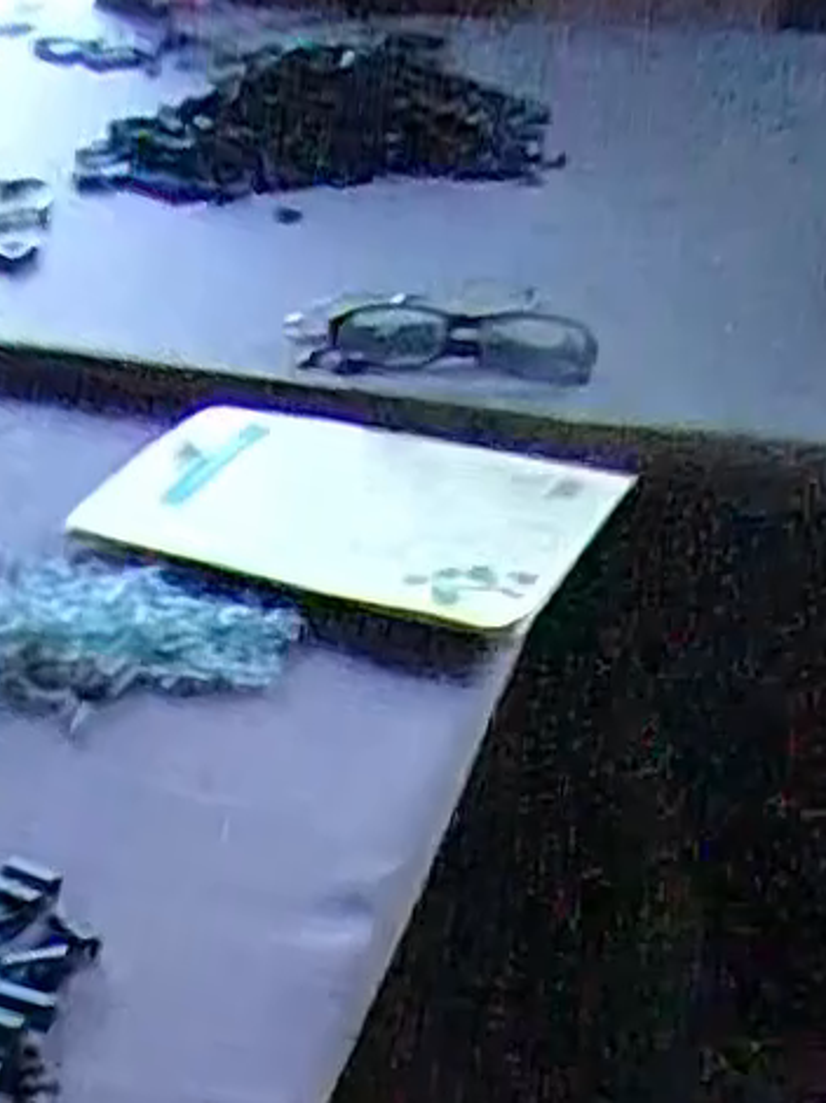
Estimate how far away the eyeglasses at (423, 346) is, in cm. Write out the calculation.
Edge pixels: (286, 328), (598, 344)
Physical size ≈ 15.3 cm
Size in pixels = √((598 - 286)² + (344 - 328)²) = 312 px
Focal length ≈ 1420 px
Depth = focal length × physical size / size in pixels = 1420 × 15.3 / 312 = 69.6 cm
